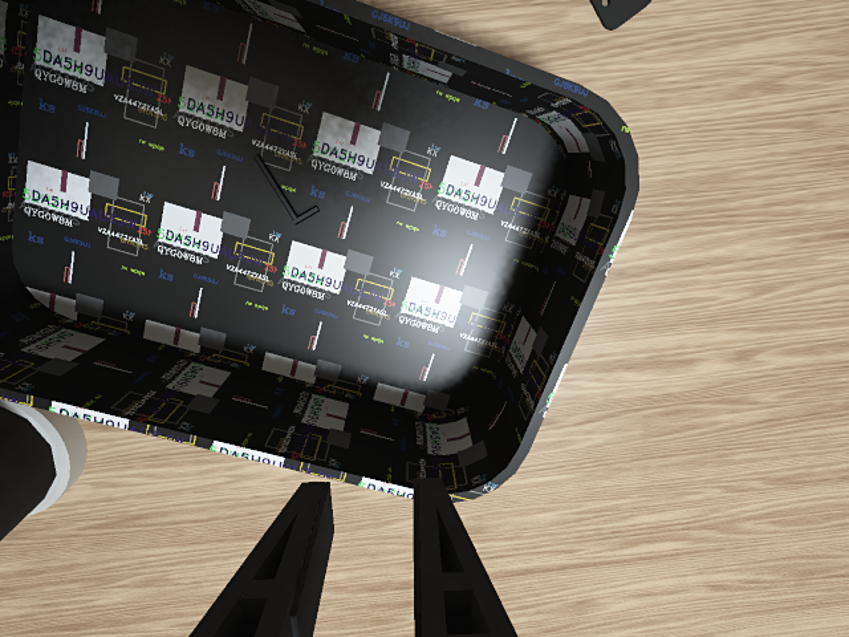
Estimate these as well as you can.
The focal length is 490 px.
Q1. How far to the left or right of where the gripper is pointing is the bin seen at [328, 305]?
(1) 4.0 centimetres to the left
(2) 4.0 centimetres to the right
A1. 1

Q2. Tell me whether the hex key seen at [281, 194] is above or below the gripper axis in the wrist view, and how far.
(1) 5.3 centimetres down
(2) 5.3 centimetres up
A2. 2

Q3. Looking at the image, how far left or right of the fingertips is the spot at [596, 316]?
(1) 12.1 centimetres to the right
(2) 12.1 centimetres to the left
A3. 1

Q4. would 10 centimetres of forward travel leave the gripper short of the hex key seen at [281, 194]
(1) No
(2) Yes
A4. 2

